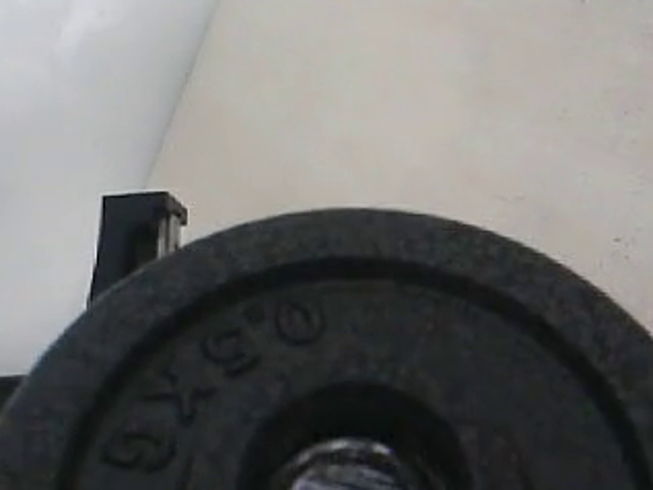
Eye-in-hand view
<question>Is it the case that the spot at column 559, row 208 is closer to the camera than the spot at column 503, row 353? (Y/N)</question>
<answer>N</answer>
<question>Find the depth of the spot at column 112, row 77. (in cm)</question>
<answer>79.4 cm</answer>
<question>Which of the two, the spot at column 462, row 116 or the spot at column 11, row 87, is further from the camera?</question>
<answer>the spot at column 11, row 87</answer>
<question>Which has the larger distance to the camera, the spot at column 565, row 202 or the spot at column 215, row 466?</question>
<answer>the spot at column 565, row 202</answer>
